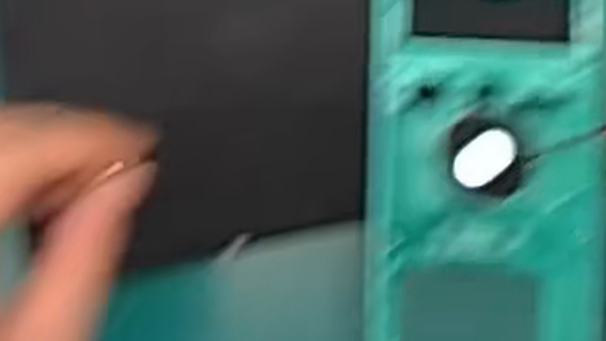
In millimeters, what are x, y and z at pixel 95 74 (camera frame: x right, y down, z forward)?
(-79, -37, 461)

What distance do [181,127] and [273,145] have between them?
37 mm

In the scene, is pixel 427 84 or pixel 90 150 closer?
pixel 90 150

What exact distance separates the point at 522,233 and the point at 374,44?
0.314 ft

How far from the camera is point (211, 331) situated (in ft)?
1.75

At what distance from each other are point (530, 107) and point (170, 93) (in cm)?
13.9

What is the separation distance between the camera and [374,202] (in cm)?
43.1

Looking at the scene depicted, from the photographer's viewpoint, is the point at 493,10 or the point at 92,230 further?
the point at 493,10

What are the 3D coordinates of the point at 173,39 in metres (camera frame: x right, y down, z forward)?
(-0.050, -0.051, 0.469)

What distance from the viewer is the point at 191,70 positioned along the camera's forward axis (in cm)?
47.0

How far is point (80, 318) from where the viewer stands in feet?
1.15

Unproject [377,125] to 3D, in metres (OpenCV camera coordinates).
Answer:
(0.027, -0.016, 0.431)

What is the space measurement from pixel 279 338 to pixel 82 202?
0.687 feet

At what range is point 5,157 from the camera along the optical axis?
0.34 meters

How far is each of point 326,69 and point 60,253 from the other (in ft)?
0.56

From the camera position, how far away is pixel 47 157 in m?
0.34

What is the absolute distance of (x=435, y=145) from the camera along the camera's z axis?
1.442 ft

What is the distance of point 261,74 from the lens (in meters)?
0.47

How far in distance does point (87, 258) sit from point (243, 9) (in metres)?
0.16

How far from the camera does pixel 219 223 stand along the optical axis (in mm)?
467
